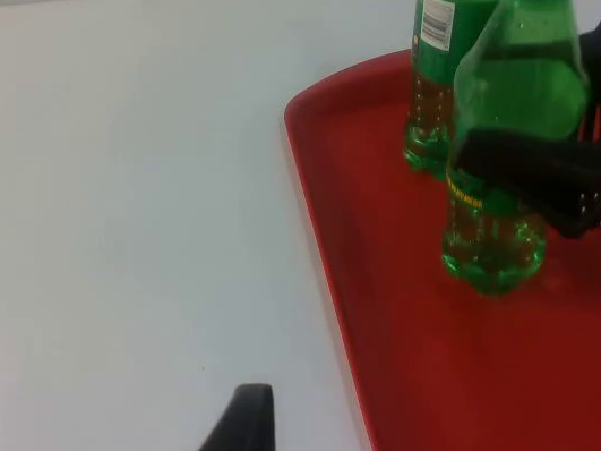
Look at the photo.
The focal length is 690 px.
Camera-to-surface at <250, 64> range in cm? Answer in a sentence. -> It's 64.6 cm away.
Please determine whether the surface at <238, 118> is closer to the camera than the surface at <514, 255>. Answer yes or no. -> no
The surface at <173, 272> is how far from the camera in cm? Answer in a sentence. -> Its depth is about 49.0 cm.
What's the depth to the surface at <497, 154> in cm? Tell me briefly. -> About 33.5 cm.
